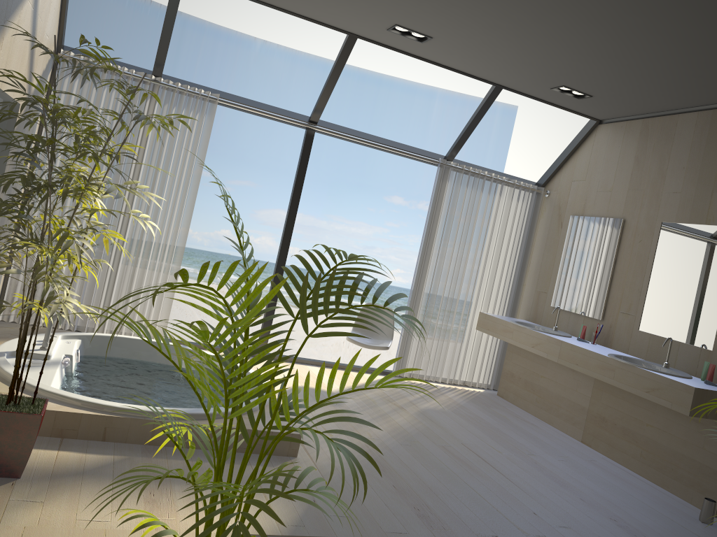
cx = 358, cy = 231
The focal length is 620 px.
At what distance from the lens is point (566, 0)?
3.46 meters

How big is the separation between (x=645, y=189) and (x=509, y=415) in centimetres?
221

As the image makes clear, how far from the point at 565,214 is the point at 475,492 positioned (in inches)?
129

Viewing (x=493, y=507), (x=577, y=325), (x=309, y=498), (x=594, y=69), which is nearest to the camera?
(x=309, y=498)

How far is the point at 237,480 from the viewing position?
5.63 ft

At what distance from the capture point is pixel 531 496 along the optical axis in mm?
3475

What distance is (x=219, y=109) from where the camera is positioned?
49.8 feet

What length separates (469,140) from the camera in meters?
16.3

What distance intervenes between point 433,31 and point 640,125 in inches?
83.4

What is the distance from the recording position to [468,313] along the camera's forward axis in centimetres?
597

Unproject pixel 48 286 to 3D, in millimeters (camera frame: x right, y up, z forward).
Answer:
(-1186, -211, 2372)

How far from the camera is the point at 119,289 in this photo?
4.86m

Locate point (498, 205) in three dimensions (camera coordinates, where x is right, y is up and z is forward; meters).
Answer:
(1.36, 0.25, 6.01)

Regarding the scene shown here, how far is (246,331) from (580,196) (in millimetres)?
4758

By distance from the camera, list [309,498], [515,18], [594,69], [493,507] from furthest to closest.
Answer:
1. [594,69]
2. [515,18]
3. [493,507]
4. [309,498]

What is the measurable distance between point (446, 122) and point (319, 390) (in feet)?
49.7

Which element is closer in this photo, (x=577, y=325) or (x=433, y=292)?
(x=577, y=325)

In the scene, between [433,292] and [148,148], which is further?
[433,292]

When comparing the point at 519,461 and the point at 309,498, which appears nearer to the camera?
the point at 309,498

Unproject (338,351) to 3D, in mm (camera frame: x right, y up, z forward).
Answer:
(-517, -3115, 16068)

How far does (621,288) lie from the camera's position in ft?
16.6

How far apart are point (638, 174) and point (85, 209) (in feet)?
14.4

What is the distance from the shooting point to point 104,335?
433 centimetres
